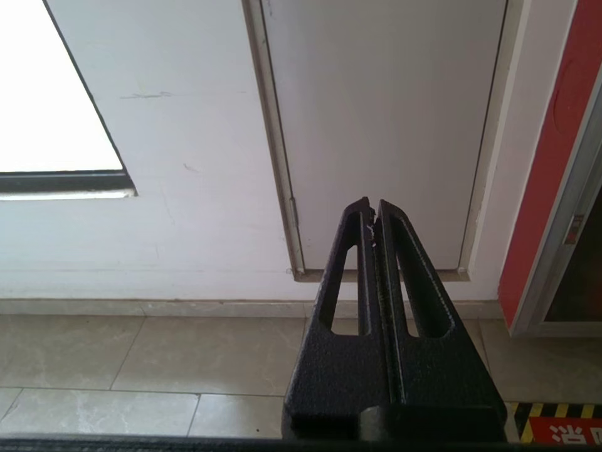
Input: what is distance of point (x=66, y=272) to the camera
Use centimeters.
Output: About 142.7 cm
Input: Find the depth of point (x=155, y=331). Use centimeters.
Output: About 144.3 cm
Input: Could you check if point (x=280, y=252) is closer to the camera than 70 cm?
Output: No
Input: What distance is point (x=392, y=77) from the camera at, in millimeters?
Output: About 903 mm
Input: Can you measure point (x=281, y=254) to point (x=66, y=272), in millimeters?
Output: About 744 mm
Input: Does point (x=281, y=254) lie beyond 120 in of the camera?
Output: No
